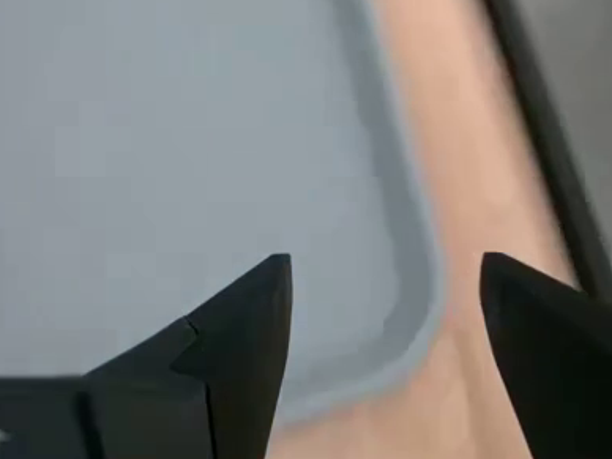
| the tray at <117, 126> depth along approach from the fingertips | 6 inches. |
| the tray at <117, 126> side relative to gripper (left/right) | Left. |
